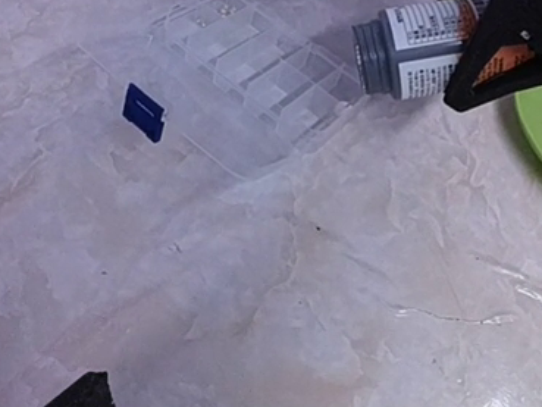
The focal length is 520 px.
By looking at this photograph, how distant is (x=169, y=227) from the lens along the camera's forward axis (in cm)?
24.8

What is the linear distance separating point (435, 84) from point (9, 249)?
0.761 ft

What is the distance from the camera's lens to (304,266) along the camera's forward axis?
252 mm

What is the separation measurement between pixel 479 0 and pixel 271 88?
13.5 cm

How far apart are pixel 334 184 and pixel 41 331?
168 millimetres

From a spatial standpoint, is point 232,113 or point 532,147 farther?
point 532,147

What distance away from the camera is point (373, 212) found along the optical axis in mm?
279

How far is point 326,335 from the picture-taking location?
235 millimetres

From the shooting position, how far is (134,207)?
0.819ft

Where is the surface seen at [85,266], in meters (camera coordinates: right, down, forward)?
(-0.085, 0.030, 0.228)

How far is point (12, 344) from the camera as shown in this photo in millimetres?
200

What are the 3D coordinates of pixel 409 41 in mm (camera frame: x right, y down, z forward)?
(71, -83, 253)

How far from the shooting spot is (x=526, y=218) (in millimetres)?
300

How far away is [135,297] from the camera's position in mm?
226

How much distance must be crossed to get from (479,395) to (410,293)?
0.210 ft

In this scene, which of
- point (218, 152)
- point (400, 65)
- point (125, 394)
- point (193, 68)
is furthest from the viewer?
point (193, 68)

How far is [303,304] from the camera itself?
0.24m

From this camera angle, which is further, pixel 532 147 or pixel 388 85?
pixel 532 147

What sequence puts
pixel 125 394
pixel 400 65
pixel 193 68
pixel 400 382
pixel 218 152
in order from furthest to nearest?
1. pixel 193 68
2. pixel 218 152
3. pixel 400 65
4. pixel 400 382
5. pixel 125 394

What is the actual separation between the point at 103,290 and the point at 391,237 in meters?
0.15

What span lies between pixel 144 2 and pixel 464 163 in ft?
0.79

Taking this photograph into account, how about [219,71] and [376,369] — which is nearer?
[376,369]

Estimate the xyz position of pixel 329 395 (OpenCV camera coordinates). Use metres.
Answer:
(0.024, 0.085, 0.219)
